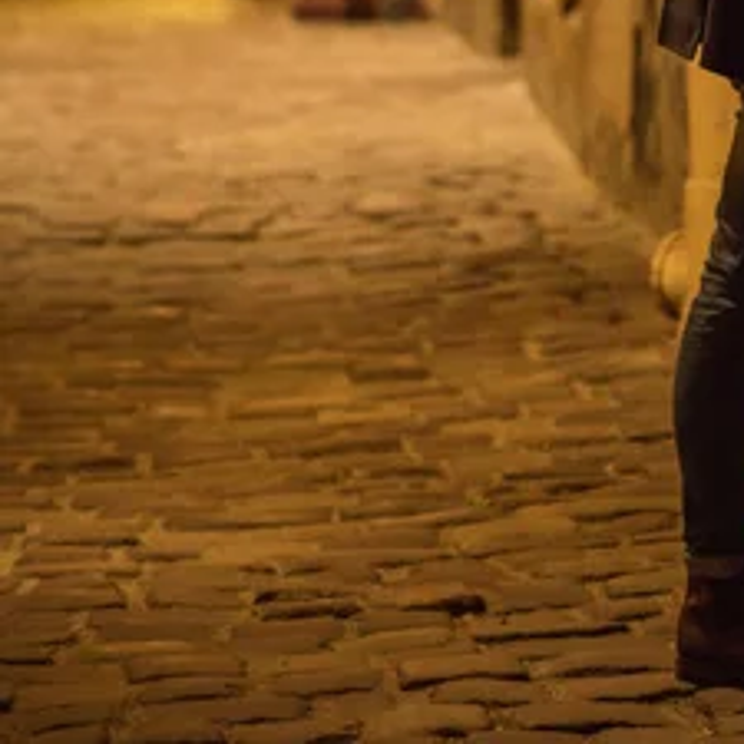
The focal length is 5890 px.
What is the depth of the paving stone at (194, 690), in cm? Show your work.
Edges: (134, 695), (242, 686)
True size ≈ 17.8 cm
Apparent size = √((242 − 134)² + (695 − 686)²) = 108 px
Distance = focal length × true size / apparent size = 5890 × 17.8 / 108 = 970.8 cm
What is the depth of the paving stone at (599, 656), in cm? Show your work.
Edges: (541, 661), (672, 654)
True size ≈ 22.1 cm
Apparent size = √((672 − 541)² + (661 − 654)²) = 131 px
Distance = focal length × true size / apparent size = 5890 × 22.1 / 131 = 993.7 cm
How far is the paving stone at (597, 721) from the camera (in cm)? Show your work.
Edges: (482, 732), (689, 732)
True size ≈ 32.8 cm
Apparent size = 689 − 482 = 207 px
Distance = focal length × true size / apparent size = 5890 × 32.8 / 207 = 933.3 cm
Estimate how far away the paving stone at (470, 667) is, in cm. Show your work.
Edges: (398, 669), (527, 665)
True size ≈ 21.5 cm
Apparent size = √((527 − 398)² + (669 − 665)²) = 129 px
Distance = focal length × true size / apparent size = 5890 × 21.5 / 129 = 981.7 cm
